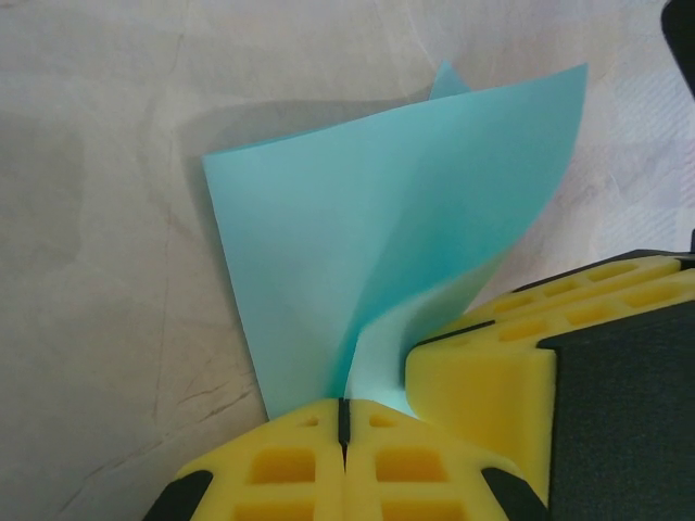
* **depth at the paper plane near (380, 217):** 9.1 cm
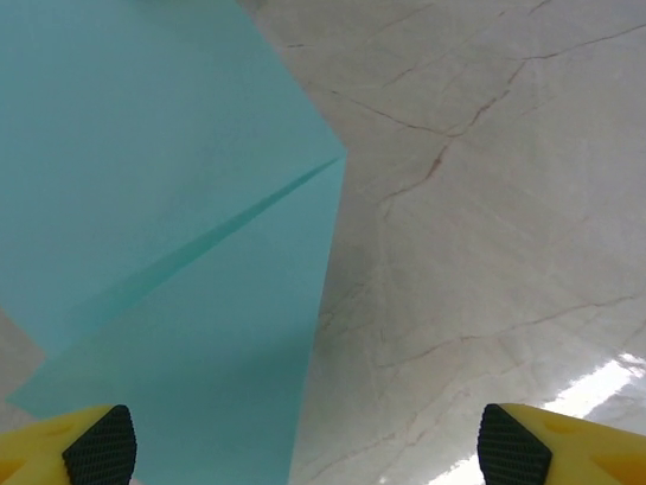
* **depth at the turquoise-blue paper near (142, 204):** 15.2 cm
